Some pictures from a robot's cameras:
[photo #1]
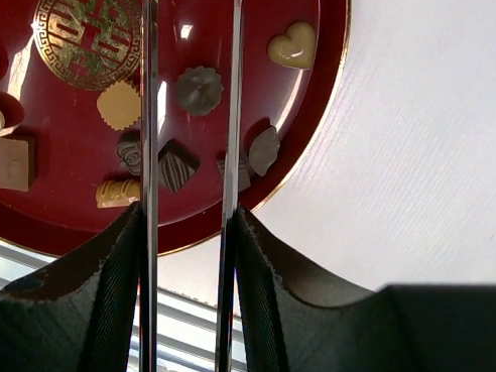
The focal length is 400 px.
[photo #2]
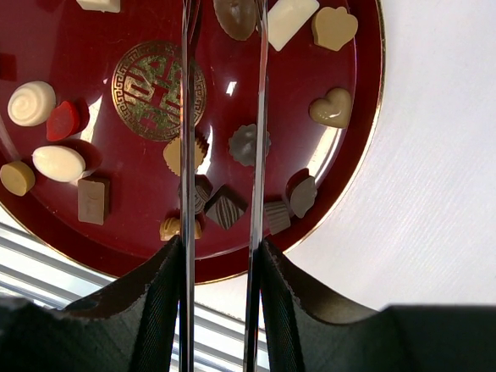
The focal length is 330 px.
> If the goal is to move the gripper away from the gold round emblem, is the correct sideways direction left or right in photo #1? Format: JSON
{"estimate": "right"}
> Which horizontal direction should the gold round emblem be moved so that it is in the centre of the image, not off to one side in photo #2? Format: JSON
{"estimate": "right"}
